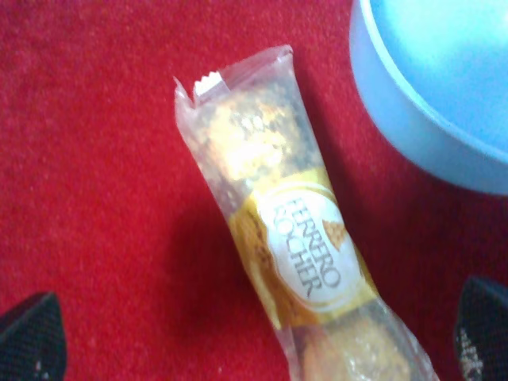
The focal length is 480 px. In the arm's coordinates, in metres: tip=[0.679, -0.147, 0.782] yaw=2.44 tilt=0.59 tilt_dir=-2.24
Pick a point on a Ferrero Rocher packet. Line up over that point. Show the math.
Ferrero Rocher packet: at (246, 128)
Going straight down, the gripper lands at: (271, 306)
Error right in the picture ≈ -0.007 m
Error up in the picture ≈ 0.053 m
Picture right, in the arm's axes = (cos(yaw), sin(yaw)) = (cos(2.44), sin(2.44)) = (-0.764, 0.645)
Picture up, in the arm's axes = (-sin(yaw), cos(yaw)) = (-0.645, -0.764)
Move = error right * picture right + error up * picture up = -0.007 * (-0.764, 0.645) + 0.053 * (-0.645, -0.764) = (-0.029, -0.045) m
Goal = tip + move = (0.679, -0.147) + (-0.029, -0.045) = (0.650, -0.192) m
Distance to move = sqrt((-0.029)^2 + (-0.045)^2) = 0.054 m
Lined up already (within 0.02 m)? 0.054 >= 0.02, so no
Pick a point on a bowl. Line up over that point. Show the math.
Bowl: at (429, 59)
Going straight down, the gripper lands at: (271, 306)
Error right in the picture ≈ 0.062 m
Error up in the picture ≈ 0.091 m
Picture right, in the arm's axes = (cos(yaw), sin(yaw)) = (cos(2.44), sin(2.44)) = (-0.764, 0.645)
Picture up, in the arm's axes = (-sin(yaw), cos(yaw)) = (-0.645, -0.764)
Move = error right * picture right + error up * picture up = 0.062 * (-0.764, 0.645) + 0.091 * (-0.645, -0.764) = (-0.106, -0.030) m
Goal = tip + move = (0.679, -0.147) + (-0.106, -0.030) = (0.573, -0.177) m
Distance to move = sqrt((-0.106)^2 + (-0.030)^2) = 0.110 m
Lined up already (within 0.02 m)? 0.110 >= 0.02, so no
